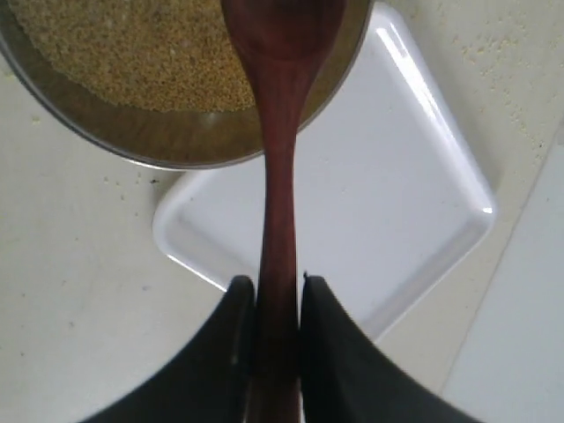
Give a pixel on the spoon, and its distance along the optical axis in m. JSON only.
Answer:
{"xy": [280, 175], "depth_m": 0.111}

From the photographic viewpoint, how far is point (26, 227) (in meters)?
0.227

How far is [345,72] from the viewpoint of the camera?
18.9cm

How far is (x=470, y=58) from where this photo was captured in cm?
30.3

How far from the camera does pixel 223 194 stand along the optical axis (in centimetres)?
26.7

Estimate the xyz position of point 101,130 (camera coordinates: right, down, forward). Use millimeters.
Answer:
(-66, -23, 163)

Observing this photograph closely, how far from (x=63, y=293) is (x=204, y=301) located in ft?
0.294

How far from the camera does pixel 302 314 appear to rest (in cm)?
10.2

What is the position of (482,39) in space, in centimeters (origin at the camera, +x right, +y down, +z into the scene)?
(13.9, -10.6, 30.0)

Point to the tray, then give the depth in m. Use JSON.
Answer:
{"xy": [379, 202], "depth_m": 0.330}

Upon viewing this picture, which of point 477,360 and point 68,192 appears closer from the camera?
point 68,192

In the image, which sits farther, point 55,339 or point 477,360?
point 477,360

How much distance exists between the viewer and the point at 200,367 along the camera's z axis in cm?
7.4

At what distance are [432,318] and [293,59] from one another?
0.399 metres

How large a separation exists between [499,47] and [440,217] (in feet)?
0.457

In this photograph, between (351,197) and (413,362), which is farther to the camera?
(413,362)

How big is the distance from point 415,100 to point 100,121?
0.209 meters

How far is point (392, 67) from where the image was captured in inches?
10.83

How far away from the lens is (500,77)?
325mm

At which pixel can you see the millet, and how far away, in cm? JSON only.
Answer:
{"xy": [132, 52], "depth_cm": 17.8}
